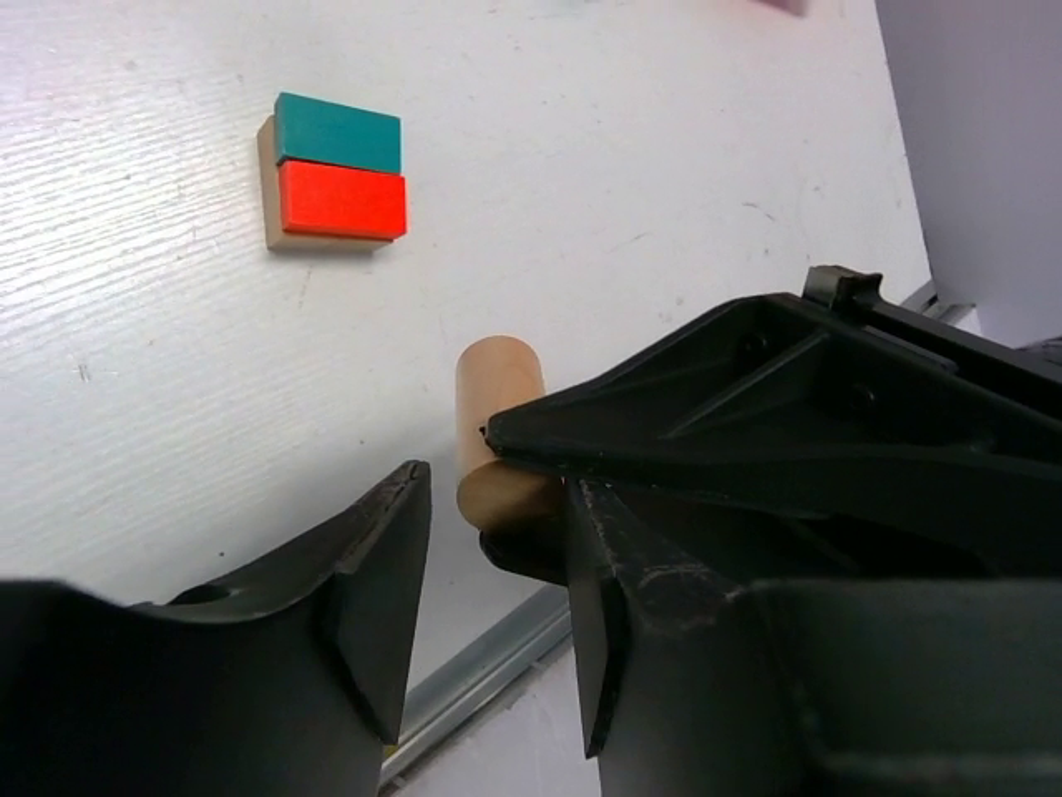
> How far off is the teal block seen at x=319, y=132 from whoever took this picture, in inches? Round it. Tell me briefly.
From the lens, the teal block seen at x=319, y=132 is about 10 inches away.
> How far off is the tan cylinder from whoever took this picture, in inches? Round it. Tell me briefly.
From the lens, the tan cylinder is about 6 inches away.
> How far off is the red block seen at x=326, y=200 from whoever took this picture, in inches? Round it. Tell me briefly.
From the lens, the red block seen at x=326, y=200 is about 10 inches away.
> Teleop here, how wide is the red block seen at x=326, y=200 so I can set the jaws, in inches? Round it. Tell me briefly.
Edge to edge, the red block seen at x=326, y=200 spans 1 inch.
